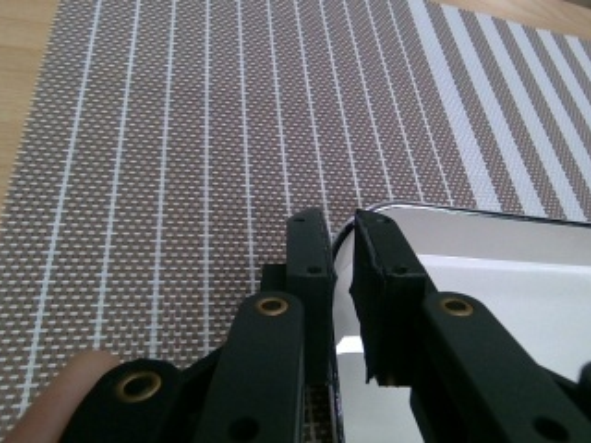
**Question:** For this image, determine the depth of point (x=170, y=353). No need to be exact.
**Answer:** Around 98 mm.

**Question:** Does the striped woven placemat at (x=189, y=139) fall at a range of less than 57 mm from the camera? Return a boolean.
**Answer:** False

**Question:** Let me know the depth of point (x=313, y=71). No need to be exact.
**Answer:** Around 159 mm.

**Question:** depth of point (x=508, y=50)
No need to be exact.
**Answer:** Around 212 mm.

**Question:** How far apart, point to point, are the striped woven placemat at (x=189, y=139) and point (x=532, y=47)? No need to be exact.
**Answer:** Around 205 mm.

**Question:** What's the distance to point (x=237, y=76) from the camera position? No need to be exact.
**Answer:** Around 146 mm.

